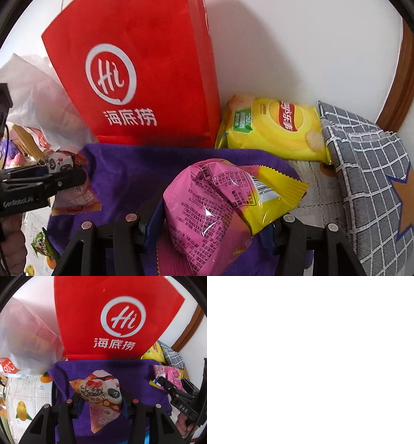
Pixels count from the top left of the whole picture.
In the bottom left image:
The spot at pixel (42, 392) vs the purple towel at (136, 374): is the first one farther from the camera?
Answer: no
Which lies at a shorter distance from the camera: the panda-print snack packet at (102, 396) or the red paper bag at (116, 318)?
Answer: the panda-print snack packet
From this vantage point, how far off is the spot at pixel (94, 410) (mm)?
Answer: about 87 millimeters
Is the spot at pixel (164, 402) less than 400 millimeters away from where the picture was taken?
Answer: yes
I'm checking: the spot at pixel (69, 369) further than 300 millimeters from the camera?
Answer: no
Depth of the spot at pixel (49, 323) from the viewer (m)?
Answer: about 0.186 meters
